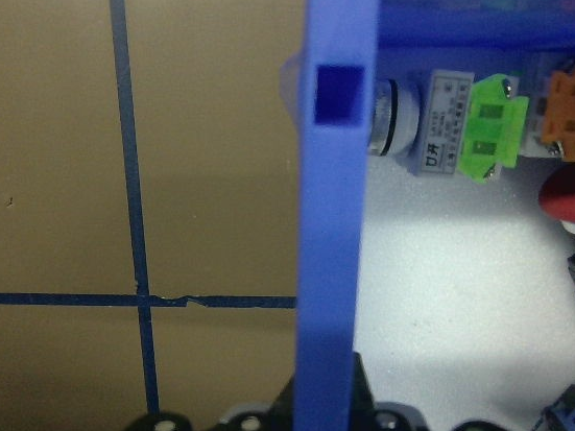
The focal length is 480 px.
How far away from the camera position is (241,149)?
1.159 feet

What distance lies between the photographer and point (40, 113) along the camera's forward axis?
35.2 centimetres

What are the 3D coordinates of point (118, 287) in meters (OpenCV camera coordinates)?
(-0.135, 0.057, 0.387)

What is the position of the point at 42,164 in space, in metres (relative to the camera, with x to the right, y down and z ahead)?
(-0.184, -0.038, 0.362)

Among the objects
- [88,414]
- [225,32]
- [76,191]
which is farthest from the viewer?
[88,414]

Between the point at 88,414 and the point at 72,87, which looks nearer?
the point at 72,87

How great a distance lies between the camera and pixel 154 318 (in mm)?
393

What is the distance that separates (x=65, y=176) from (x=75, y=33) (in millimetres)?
104

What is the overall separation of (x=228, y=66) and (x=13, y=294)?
0.833 feet

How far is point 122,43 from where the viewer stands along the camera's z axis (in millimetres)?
337

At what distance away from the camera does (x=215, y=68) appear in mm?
339

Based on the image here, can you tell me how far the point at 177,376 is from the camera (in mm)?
407

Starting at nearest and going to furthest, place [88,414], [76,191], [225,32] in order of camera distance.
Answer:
[225,32] → [76,191] → [88,414]

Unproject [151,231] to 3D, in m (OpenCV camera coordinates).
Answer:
(-0.104, 0.012, 0.373)

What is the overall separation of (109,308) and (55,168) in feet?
0.39

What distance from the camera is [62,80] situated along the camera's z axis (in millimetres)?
345

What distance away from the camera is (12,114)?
1.158ft

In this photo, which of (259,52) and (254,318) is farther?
(254,318)

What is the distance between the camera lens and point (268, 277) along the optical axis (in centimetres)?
37.9

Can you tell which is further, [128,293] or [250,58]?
[128,293]

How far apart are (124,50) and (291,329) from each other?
0.802 ft

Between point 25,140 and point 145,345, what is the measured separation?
185 millimetres

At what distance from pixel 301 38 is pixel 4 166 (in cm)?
24.0
